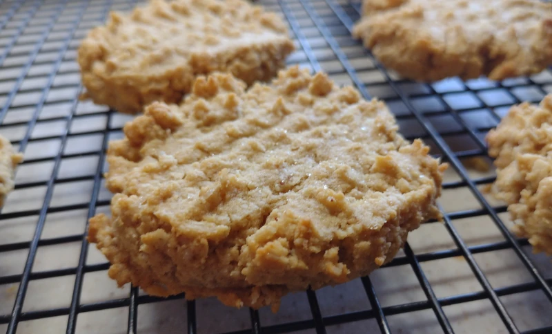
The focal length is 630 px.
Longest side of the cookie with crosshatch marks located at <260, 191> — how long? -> 6.5 centimetres, roughly.
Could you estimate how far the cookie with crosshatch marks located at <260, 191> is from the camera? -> Estimated at 11.3 centimetres.
